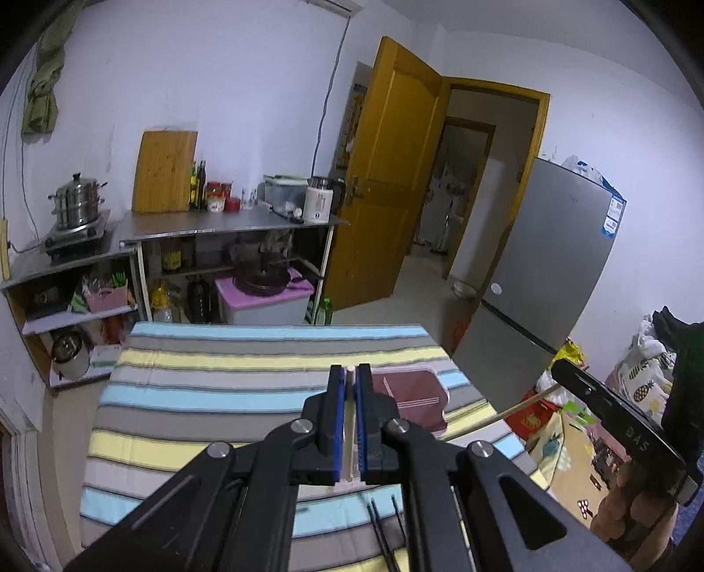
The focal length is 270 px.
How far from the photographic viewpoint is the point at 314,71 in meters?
1.230

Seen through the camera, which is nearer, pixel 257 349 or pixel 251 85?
pixel 257 349

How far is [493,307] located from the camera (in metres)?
1.204

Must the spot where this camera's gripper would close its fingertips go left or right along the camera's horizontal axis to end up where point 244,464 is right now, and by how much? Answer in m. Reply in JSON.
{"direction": "left", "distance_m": 0.029}

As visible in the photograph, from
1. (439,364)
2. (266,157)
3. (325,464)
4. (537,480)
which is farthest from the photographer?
(266,157)

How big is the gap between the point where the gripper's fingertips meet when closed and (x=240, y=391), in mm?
364

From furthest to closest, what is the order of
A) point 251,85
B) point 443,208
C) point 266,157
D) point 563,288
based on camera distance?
1. point 443,208
2. point 266,157
3. point 251,85
4. point 563,288

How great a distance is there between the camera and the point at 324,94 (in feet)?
4.517

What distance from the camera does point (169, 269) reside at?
1223 millimetres

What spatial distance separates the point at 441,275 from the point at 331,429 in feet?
11.364

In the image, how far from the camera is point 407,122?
58.74 inches

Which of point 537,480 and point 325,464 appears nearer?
point 325,464

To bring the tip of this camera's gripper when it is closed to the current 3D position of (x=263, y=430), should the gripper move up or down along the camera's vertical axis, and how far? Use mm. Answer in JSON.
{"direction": "down", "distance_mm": 162}

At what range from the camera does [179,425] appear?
32.4 cm

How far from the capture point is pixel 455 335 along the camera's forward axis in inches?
79.27

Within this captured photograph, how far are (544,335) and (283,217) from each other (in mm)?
1449

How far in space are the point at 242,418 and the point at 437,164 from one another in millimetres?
3849

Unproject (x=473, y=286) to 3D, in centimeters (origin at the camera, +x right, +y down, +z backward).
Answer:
(147.8, -19.1, -296.8)

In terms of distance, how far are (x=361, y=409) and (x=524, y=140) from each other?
3.208m

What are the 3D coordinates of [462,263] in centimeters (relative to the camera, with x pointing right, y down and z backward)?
(137.5, -47.1, -304.9)

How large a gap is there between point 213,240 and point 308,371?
1.195 meters

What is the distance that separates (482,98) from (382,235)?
233.6 cm

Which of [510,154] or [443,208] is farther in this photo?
[443,208]

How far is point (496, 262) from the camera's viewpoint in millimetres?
1564

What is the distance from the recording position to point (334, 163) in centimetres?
174.9

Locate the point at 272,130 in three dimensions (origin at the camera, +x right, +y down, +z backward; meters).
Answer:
(-0.454, -1.027, -1.333)

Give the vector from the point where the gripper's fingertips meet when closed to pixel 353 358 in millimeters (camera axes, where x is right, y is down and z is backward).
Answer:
(11, 87, -446)
